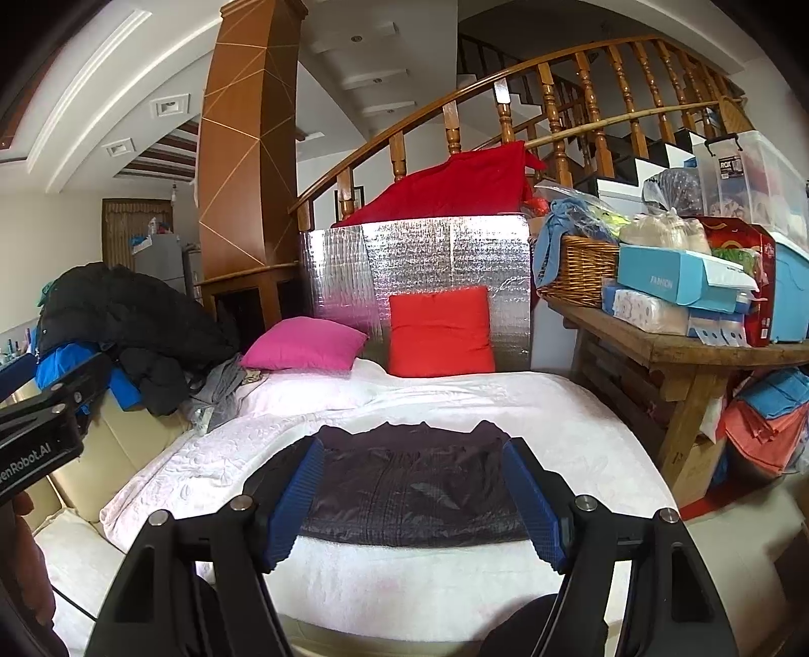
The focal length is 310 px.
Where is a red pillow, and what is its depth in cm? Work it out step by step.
Position in the image: (439, 331)
Opposite edges: (390, 338), (489, 329)
Size in the image = √((489 − 390)² + (338 − 329)²) = 99 px
True size ≈ 38.5 cm
Distance from the camera = focal length × true size / size in the image = 310 × 38.5 / 99 = 120.6 cm
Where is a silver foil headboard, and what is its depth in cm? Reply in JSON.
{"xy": [355, 268], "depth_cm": 129.0}
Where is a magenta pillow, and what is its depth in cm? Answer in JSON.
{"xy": [299, 343], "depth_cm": 94.7}
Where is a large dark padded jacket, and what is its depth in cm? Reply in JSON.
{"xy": [147, 325], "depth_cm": 65.5}
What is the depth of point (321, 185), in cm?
122.6
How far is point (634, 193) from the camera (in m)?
1.032
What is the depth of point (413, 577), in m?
0.357
